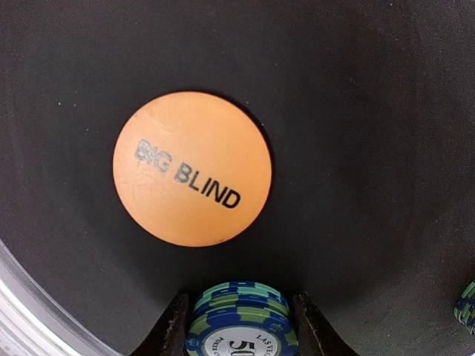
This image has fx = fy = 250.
Q: side-to-side offset of the orange big-blind disc located at (191,169) from fingertips
[cm]
A: Looks like 1.6 centimeters to the left.
Q: What's the depth to the orange big-blind disc located at (191,169) (cm)?
A: Maybe 7.5 centimeters.
Q: Should the arm shift up or down, in the image from its camera, to be aimed at the orange big-blind disc located at (191,169)?
A: It's up.
